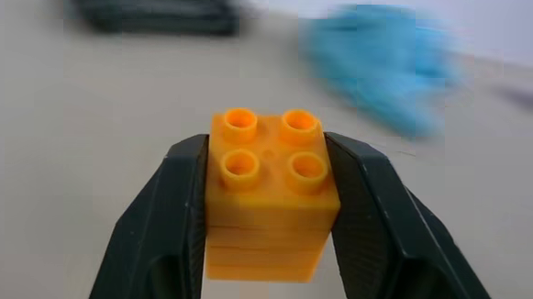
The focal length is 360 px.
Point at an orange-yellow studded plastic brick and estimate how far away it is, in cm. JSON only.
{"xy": [268, 200], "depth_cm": 8.1}
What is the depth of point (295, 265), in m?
0.099
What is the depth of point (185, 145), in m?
0.086
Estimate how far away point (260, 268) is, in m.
0.100
